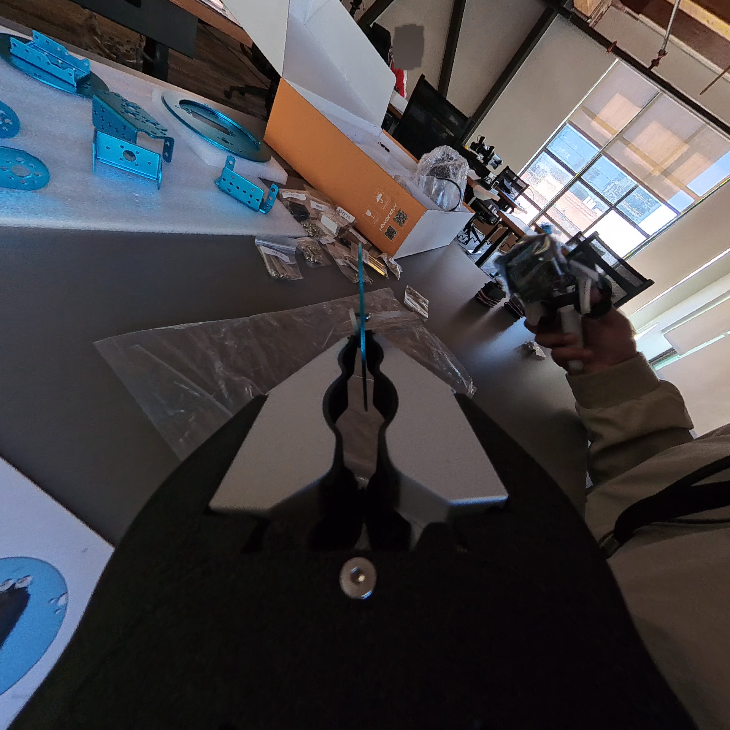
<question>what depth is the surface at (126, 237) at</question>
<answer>22.1 cm.</answer>
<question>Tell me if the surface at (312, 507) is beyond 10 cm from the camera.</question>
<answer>No.</answer>
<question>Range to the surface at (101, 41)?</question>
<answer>118.5 cm.</answer>
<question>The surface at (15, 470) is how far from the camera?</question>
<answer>12.2 cm.</answer>
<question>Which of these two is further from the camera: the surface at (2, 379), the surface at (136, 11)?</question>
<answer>The surface at (136, 11).</answer>
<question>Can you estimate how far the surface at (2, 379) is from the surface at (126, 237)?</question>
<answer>13.0 cm.</answer>
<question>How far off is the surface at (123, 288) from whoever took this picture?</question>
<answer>19.6 cm.</answer>
